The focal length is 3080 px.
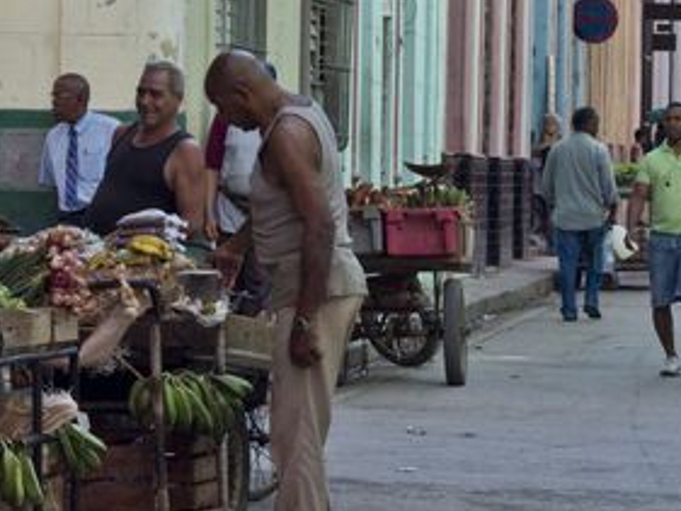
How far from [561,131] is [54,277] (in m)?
26.4

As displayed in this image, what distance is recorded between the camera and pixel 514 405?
56.9ft

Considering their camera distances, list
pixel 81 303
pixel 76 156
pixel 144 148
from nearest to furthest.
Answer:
pixel 81 303
pixel 144 148
pixel 76 156

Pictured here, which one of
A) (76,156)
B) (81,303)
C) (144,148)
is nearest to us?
(81,303)

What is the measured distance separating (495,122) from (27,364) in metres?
25.2

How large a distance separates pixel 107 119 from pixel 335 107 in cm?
873

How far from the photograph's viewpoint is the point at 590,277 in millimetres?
25385

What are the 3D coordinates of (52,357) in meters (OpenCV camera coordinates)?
(-0.83, 0.29, 8.90)

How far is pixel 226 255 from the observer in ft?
36.8

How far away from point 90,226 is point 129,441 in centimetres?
215

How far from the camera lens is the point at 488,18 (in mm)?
33403

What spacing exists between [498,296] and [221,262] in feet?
52.0

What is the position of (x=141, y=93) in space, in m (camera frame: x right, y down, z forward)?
(-0.80, -0.65, 12.37)

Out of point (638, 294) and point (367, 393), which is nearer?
point (367, 393)

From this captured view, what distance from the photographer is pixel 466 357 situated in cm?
2015

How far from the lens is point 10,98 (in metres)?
18.4

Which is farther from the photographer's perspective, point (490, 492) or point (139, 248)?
point (490, 492)

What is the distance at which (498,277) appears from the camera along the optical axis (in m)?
30.2

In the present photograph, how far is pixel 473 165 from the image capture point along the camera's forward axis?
103ft

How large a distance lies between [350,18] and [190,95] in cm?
611

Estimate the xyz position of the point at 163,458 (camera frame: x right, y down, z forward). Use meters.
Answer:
(-0.58, 0.67, 10.10)

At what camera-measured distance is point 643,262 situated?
3203 cm
